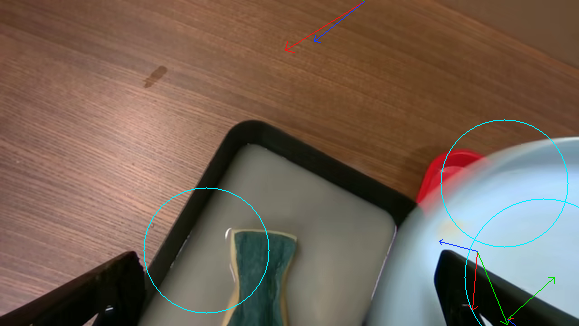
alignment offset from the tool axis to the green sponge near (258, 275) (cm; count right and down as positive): (-2.4, 10.7)
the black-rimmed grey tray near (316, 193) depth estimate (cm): 28.1
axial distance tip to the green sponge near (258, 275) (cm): 9.6
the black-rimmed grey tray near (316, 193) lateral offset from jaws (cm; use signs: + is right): 2.6
